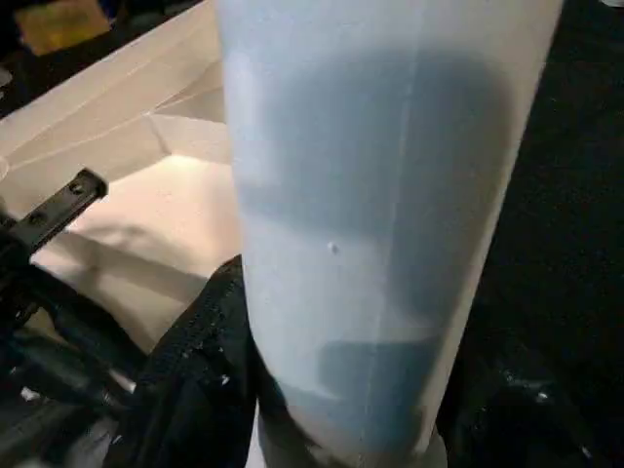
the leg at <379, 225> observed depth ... 2.0in.
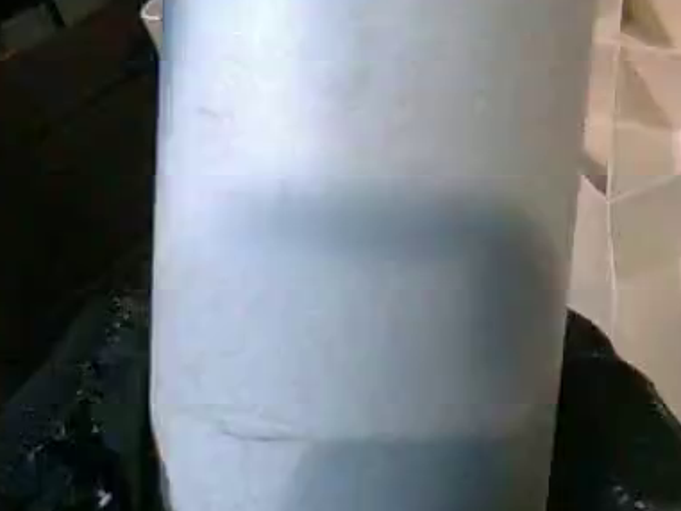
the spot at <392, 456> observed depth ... 2.6in.
